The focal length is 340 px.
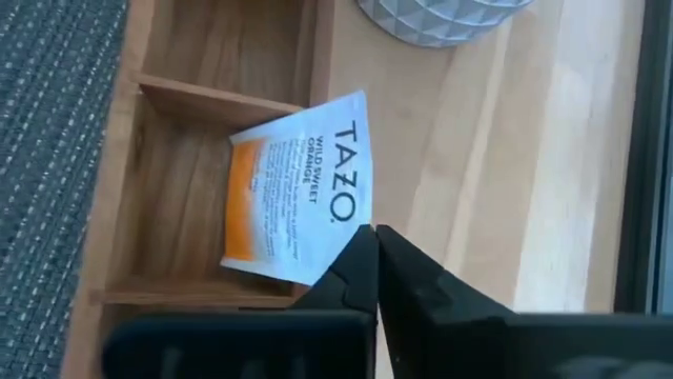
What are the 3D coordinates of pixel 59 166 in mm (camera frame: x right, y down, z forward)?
(-124, -10, 151)

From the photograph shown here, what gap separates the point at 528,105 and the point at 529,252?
11.0 cm

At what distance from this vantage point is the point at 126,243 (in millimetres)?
133

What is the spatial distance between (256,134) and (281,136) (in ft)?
0.063

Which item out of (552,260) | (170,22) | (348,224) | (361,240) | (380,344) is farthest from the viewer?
(552,260)

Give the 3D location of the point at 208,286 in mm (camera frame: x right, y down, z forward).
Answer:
(-53, 40, 142)

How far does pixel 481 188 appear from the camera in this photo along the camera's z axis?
233mm

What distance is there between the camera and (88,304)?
0.110 m

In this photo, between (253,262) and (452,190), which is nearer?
(253,262)

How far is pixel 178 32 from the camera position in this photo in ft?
0.564

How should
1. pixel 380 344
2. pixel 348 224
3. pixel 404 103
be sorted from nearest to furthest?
pixel 348 224 < pixel 380 344 < pixel 404 103

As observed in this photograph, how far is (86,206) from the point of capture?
0.153 m

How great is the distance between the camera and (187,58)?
6.78 inches

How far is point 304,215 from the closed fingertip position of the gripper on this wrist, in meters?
0.030

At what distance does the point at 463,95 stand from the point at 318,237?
0.558 ft

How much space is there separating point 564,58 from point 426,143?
0.529 feet

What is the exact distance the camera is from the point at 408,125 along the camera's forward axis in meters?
0.219

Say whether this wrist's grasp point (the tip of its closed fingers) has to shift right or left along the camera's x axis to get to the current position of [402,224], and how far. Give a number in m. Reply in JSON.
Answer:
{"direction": "right", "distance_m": 0.030}

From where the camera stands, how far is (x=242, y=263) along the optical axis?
0.150m

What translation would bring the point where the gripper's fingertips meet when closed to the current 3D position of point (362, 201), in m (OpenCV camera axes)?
(-0.002, -0.015, 0.006)

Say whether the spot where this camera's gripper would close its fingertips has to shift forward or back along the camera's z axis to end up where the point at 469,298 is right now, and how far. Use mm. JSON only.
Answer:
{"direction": "back", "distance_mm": 45}

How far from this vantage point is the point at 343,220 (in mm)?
118

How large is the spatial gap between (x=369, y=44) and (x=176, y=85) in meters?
0.131

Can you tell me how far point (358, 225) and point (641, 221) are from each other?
28.2cm

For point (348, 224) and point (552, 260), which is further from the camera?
point (552, 260)

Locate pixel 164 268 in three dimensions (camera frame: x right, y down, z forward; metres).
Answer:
(-0.079, 0.036, 0.155)

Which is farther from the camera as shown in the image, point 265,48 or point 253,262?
point 265,48
